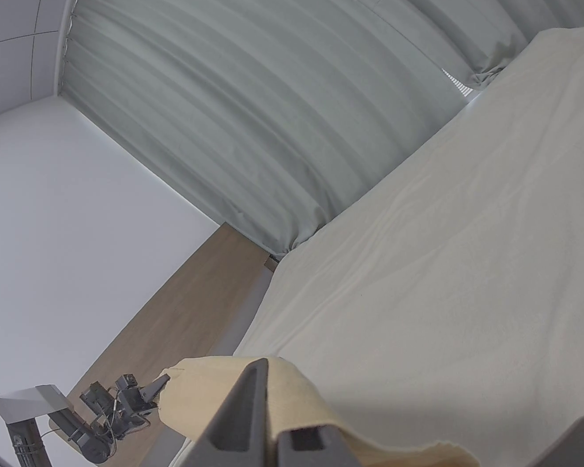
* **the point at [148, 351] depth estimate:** 82.1 centimetres
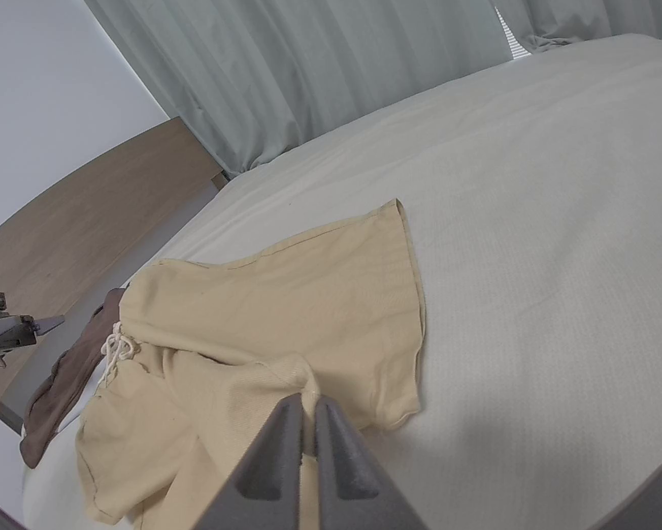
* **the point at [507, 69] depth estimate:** 57.7 centimetres
